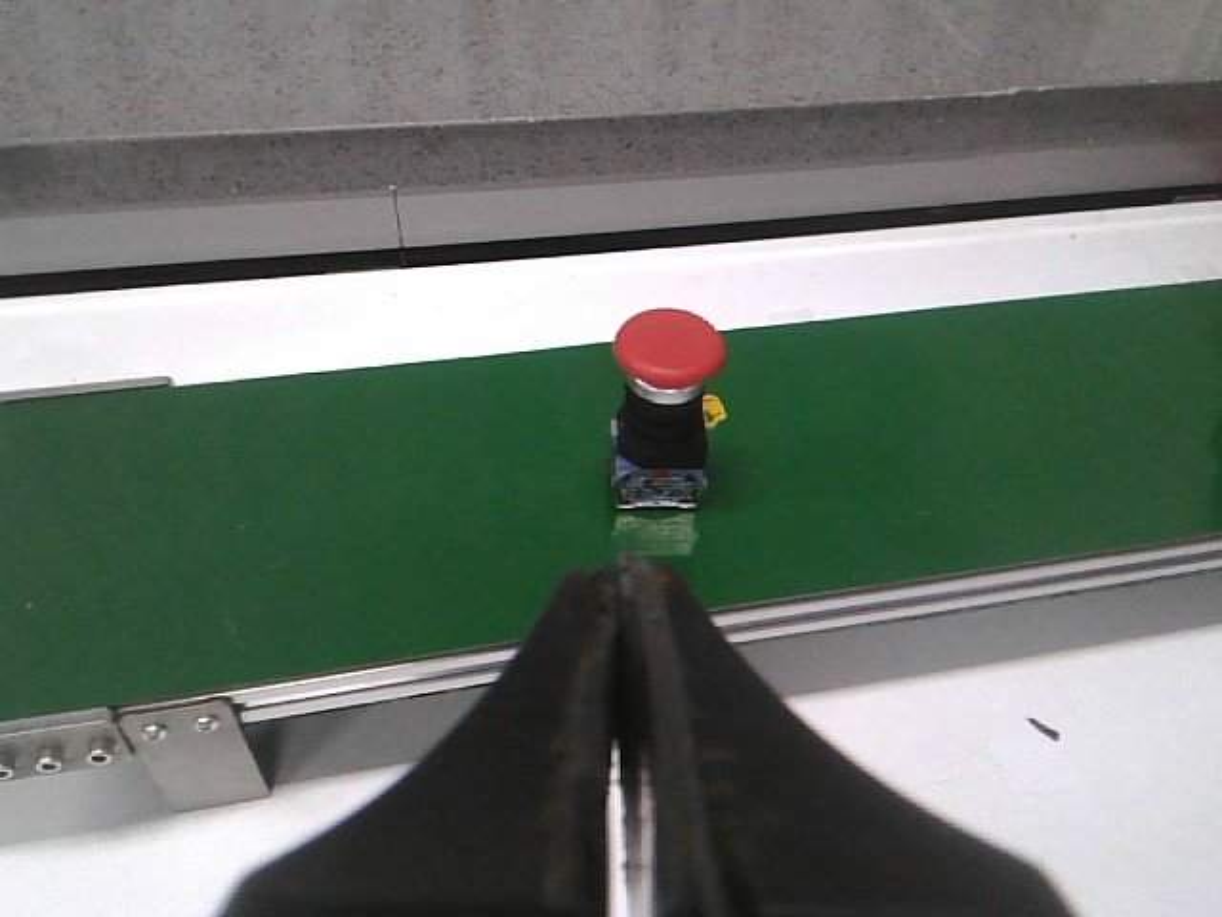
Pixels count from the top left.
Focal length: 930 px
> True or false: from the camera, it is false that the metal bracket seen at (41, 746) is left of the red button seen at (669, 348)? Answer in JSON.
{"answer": "false"}
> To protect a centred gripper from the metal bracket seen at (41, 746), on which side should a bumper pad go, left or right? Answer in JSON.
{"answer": "left"}
